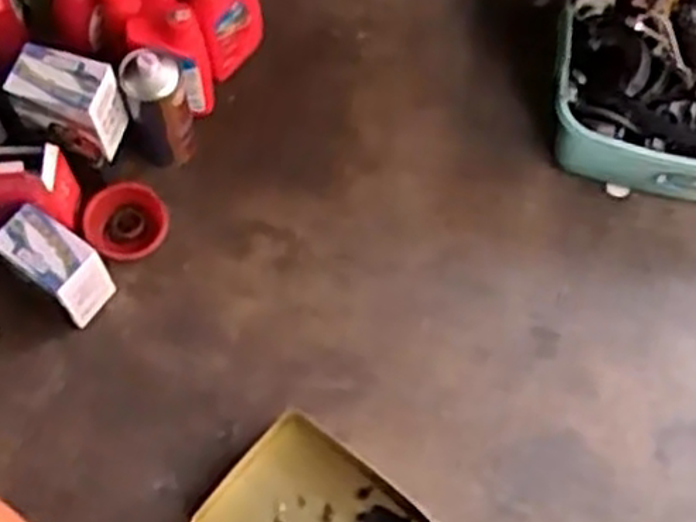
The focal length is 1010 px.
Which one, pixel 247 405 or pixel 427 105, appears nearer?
pixel 247 405

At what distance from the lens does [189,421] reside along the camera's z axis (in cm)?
140.4

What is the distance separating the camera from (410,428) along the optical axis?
4.625 ft

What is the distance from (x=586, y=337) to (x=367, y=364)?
343mm

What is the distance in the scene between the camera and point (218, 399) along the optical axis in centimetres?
141.3

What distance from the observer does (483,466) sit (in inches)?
56.86

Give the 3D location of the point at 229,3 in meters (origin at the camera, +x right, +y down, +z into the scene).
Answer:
(-0.178, -0.387, 1.500)

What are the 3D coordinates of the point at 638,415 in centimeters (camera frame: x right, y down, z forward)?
(41.9, 22.2, 145.6)

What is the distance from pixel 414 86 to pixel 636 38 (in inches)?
15.47

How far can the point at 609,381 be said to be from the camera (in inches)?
58.61

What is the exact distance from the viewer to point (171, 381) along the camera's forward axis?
4.705 ft

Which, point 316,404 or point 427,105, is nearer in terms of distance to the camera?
point 316,404

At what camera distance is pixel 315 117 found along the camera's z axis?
5.518 ft

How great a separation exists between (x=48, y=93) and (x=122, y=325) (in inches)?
13.94

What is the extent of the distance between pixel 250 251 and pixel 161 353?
0.20m

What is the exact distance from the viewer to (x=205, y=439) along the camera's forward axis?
4.592 feet

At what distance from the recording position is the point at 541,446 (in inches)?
57.05

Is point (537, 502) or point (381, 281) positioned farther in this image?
point (381, 281)

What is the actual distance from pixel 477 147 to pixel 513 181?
0.268 feet

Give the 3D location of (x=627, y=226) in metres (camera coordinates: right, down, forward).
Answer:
(0.447, -0.055, 1.604)

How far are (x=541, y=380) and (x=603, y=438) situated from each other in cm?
12.3
